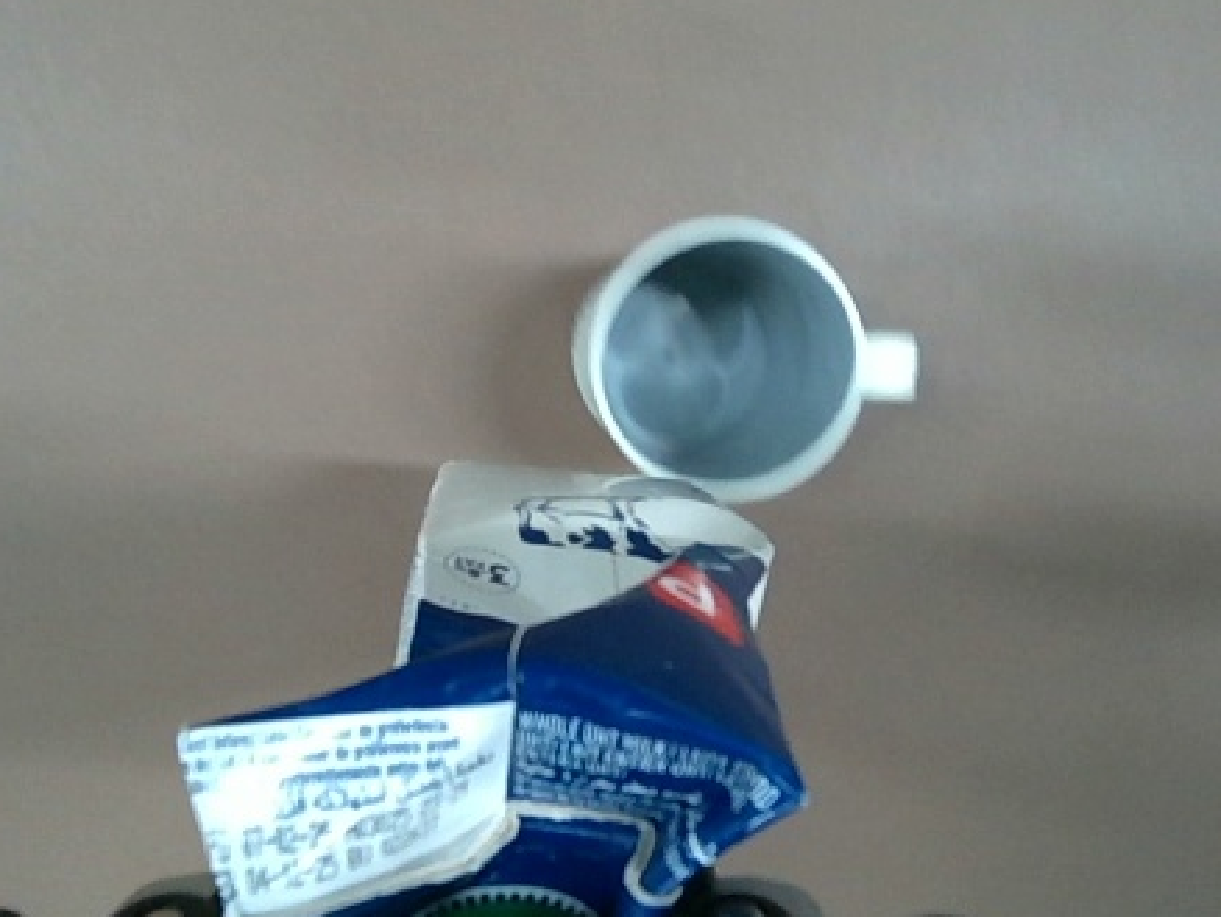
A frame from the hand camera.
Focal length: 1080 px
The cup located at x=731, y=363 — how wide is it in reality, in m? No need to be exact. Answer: Around 0.08 m.
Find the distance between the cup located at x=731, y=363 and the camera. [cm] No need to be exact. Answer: Around 41 cm.
